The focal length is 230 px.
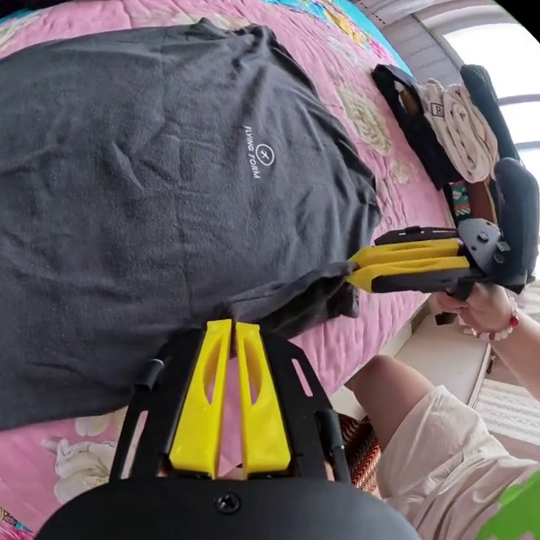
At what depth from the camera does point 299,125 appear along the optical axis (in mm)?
314

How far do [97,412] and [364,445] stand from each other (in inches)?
23.92

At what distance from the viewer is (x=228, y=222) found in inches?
8.68

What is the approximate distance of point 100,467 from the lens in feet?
0.389

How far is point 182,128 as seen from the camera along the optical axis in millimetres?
209

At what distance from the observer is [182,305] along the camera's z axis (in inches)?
7.24

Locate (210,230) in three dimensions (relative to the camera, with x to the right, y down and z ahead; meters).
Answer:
(-0.053, -0.037, 0.208)

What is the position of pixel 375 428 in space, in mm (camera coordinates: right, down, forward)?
(275, 366, 450)

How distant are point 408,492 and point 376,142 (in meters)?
0.685

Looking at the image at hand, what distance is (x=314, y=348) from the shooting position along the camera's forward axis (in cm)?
28.3

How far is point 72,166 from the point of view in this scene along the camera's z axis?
151mm

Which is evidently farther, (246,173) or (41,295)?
(246,173)

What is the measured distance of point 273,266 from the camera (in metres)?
0.245

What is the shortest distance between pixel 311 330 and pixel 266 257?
10.9 cm

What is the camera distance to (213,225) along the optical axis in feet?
0.693

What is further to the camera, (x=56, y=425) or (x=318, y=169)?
(x=318, y=169)

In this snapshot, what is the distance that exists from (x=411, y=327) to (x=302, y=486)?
202.6cm

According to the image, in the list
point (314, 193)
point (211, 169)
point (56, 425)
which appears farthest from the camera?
point (314, 193)

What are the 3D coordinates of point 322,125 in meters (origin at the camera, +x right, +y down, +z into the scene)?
(0.090, -0.239, 0.347)

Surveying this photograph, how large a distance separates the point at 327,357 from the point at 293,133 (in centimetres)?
31.1

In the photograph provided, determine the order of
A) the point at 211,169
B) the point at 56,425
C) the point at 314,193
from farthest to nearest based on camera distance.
the point at 314,193 → the point at 211,169 → the point at 56,425

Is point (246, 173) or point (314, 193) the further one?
point (314, 193)

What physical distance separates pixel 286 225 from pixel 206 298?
0.124 metres
